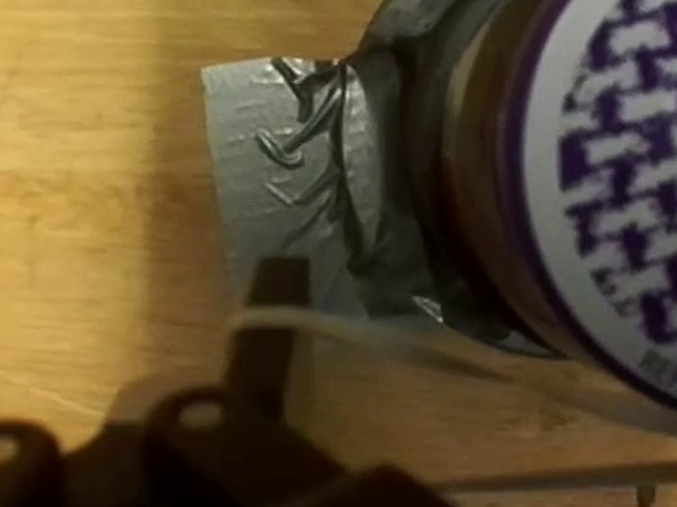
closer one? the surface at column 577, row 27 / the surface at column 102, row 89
surface at column 577, row 27
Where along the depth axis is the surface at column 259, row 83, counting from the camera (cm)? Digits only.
26.4
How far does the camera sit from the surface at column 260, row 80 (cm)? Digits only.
26.4
